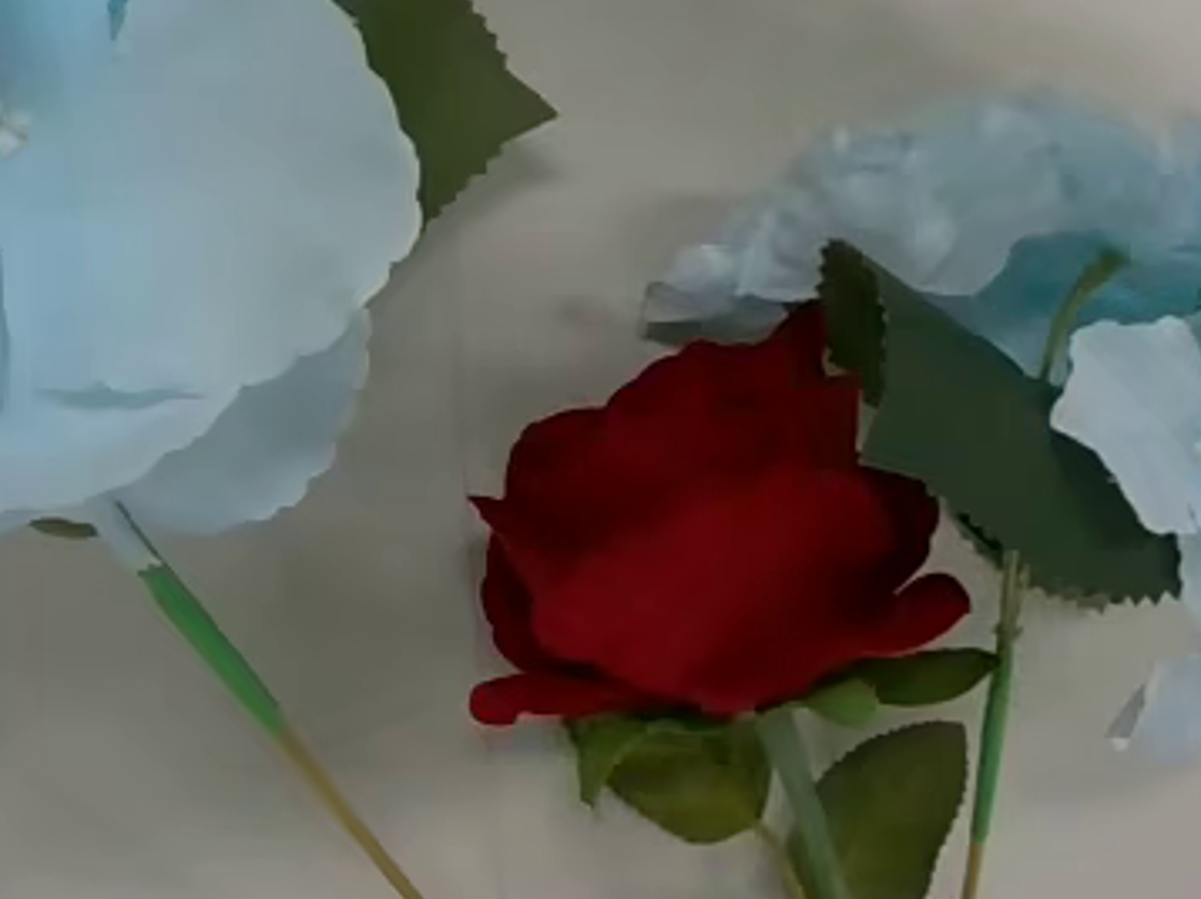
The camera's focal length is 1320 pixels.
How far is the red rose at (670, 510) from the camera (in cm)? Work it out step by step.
Real size ≈ 5.9 cm
Edges: (627, 385), (740, 711)
Size in pixels = √((740 − 627)² + (711 − 385)²) = 345 px
Distance from the camera = focal length × real size / size in pixels = 1320 × 5.9 / 345 = 22.6 cm
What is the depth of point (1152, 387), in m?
0.219
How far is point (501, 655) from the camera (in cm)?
26.2
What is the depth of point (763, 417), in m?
0.225
